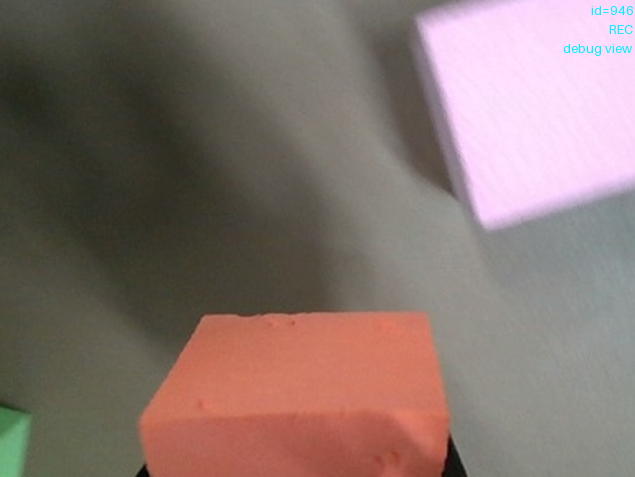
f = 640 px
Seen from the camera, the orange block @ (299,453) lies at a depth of 13 cm.
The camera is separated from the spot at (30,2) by 23 cm.
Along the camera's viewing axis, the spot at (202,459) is 13 cm out.
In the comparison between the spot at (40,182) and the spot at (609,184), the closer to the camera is the spot at (609,184).
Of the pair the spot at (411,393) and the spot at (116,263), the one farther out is the spot at (116,263).
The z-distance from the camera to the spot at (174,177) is 24 cm.
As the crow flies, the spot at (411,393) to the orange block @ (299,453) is 3 cm.
